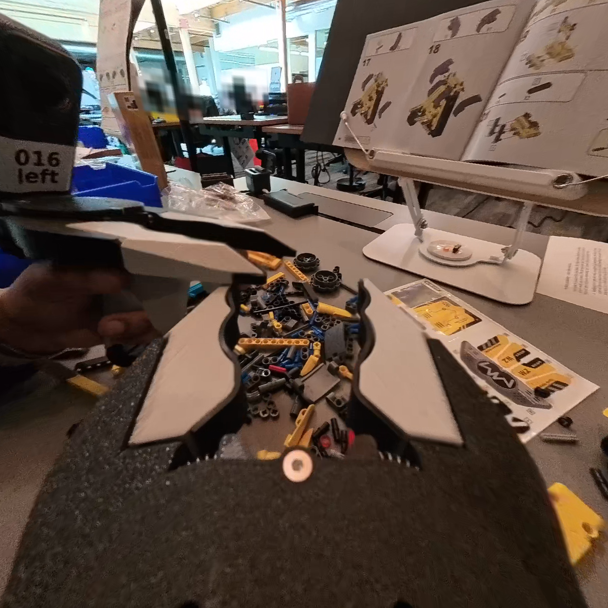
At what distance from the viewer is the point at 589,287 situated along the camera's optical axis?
1.069 ft

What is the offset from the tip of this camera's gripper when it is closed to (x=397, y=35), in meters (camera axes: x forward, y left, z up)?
(0.145, -0.109, 0.298)

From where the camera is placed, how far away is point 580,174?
0.20 meters

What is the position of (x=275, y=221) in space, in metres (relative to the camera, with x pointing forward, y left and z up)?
(0.523, 0.059, 0.168)

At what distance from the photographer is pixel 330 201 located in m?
0.62

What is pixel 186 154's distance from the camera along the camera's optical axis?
384.3cm

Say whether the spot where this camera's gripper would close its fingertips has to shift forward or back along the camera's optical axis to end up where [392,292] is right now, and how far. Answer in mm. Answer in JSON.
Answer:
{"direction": "forward", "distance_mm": 175}

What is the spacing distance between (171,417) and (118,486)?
1.6 cm

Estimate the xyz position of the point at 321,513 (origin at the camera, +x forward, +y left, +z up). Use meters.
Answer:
(0.045, -0.003, -0.037)

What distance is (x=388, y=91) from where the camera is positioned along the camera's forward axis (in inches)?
12.15

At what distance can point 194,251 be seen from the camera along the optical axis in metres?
0.12

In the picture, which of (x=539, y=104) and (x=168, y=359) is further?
(x=539, y=104)

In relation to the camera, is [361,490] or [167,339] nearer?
[361,490]

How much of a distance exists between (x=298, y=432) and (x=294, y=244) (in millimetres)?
324

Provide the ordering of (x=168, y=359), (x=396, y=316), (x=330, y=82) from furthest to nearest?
1. (x=330, y=82)
2. (x=396, y=316)
3. (x=168, y=359)

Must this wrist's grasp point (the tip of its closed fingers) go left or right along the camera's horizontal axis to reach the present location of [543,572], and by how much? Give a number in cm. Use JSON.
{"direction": "right", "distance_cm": 3.9}

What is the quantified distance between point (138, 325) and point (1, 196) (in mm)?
101

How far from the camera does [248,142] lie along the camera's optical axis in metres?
3.46

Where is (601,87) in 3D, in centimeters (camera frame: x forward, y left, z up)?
(18.6, -21.7, 15.8)

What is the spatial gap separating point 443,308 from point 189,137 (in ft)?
5.35

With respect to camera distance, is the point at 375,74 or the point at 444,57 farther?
the point at 375,74

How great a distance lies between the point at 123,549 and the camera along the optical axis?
0.136ft

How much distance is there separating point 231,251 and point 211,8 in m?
7.65

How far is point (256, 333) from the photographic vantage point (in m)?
0.27

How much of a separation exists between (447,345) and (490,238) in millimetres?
298

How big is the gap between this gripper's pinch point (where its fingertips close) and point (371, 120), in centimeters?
29.6

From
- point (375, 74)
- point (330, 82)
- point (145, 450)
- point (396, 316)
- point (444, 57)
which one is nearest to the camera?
point (145, 450)
